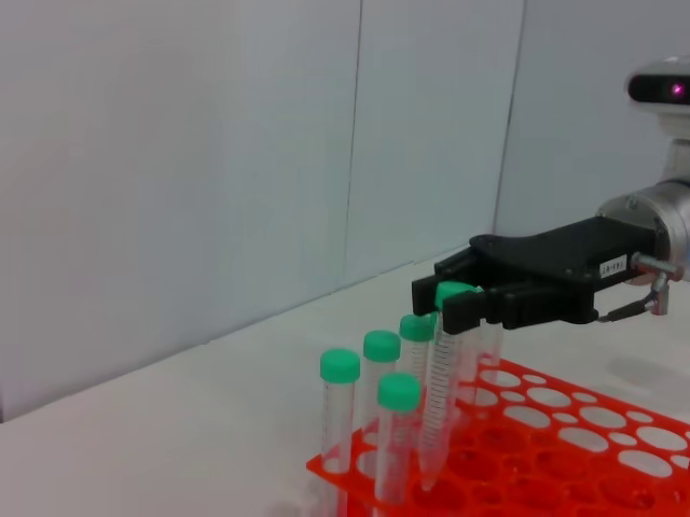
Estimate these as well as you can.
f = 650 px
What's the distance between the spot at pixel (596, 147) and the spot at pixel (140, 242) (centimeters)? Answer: About 65.3 centimeters.
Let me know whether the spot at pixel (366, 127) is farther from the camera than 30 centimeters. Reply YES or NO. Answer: YES.
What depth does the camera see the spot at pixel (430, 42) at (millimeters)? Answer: About 747 millimeters.
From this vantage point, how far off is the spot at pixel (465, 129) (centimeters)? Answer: About 86.8 centimeters.
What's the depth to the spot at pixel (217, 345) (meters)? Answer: About 0.598 meters.
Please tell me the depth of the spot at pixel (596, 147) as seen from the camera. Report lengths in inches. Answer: About 35.6 inches.
